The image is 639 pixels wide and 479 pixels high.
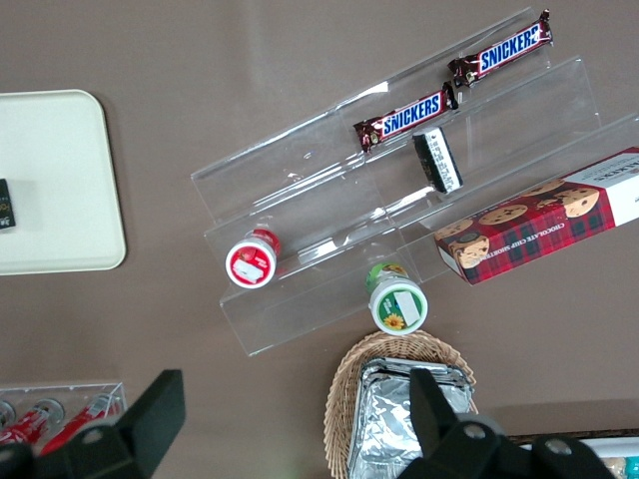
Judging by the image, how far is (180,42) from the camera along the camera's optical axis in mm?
529

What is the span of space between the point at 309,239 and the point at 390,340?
0.195 meters

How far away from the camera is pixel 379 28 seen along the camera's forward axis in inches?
20.60

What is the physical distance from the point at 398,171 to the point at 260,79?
0.229m

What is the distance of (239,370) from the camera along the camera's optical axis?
0.633 m

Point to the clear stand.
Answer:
(329, 249)

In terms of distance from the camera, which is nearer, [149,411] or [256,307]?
[149,411]

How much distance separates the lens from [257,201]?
1.848 ft

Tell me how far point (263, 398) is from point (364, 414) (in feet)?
0.590

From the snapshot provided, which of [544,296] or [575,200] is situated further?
[544,296]

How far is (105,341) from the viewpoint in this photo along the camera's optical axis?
2.067 feet

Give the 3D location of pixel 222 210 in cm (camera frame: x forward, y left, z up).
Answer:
(56.9, 14.9, 3.8)

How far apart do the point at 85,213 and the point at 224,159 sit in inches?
8.75

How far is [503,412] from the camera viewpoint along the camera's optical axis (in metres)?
0.648

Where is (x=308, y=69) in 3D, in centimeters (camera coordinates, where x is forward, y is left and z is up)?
(53.4, 2.4, 22.5)

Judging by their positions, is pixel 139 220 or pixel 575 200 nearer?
pixel 575 200

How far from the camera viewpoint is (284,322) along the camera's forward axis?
508mm

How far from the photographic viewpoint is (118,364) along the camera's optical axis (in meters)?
0.639
